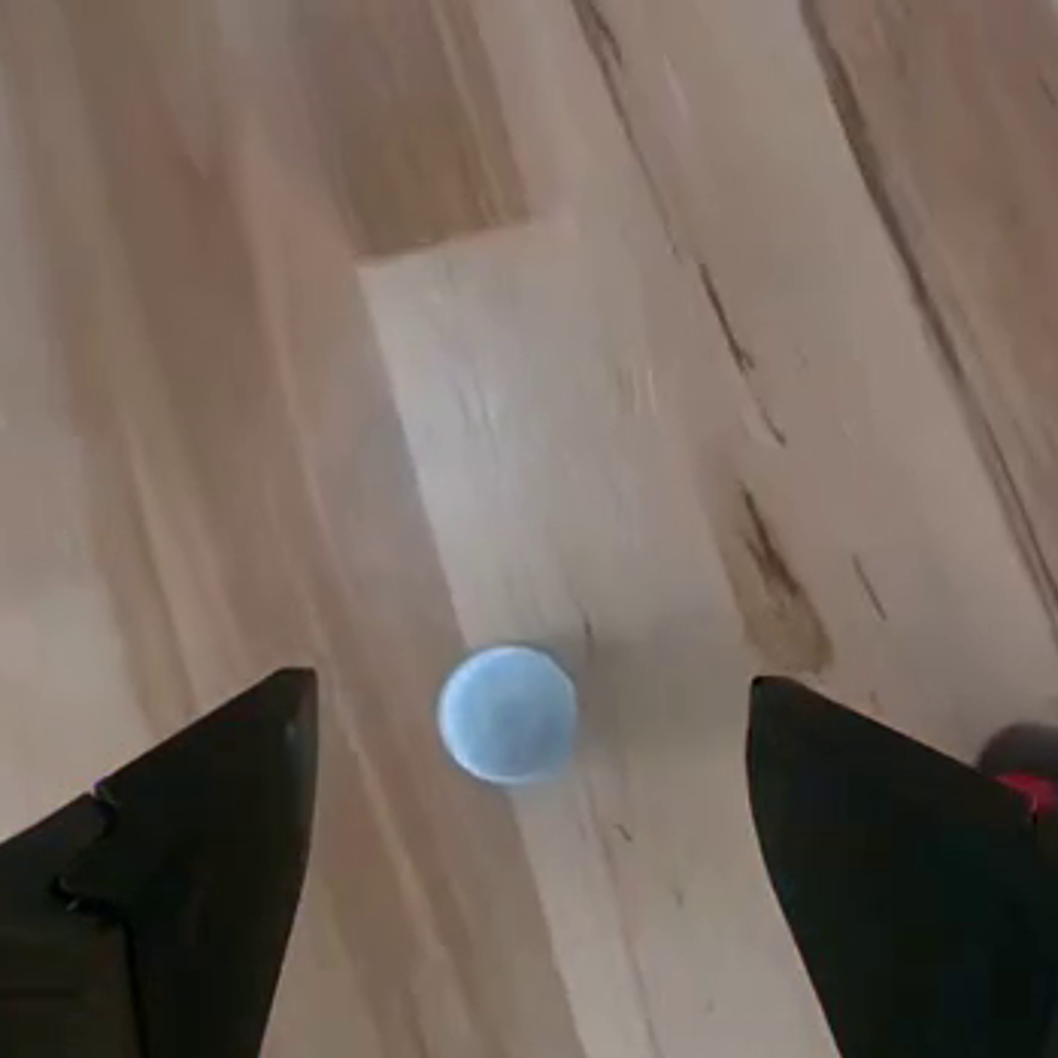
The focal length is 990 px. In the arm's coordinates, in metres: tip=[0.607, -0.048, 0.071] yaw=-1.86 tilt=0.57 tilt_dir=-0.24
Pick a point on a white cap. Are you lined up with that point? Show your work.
White cap: at (510, 713)
Spot straight below the gripper: (549, 728)
Error right in the image ≈ -0.005 m
Error up in the image ≈ 0.002 m
Image right, in the arm's axes = (cos(yaw), sin(yaw)) = (cos(-1.86), sin(-1.86)) = (-0.285, -0.958)
Image up, in the arm's axes = (-sin(yaw), cos(yaw)) = (0.958, -0.285)
Move = error right × image right + error up × image up = -0.005 × (-0.285, -0.958) + 0.002 × (0.958, -0.285) = (0.003, 0.004) m
Goal = tip + move = (0.607, -0.048) + (0.003, 0.004) = (0.610, -0.044) m
Distance to move = √(0.003² + 0.004²) = 0.005 m
Lined up (within 0.02 m)? 0.005 < 0.02, so yes
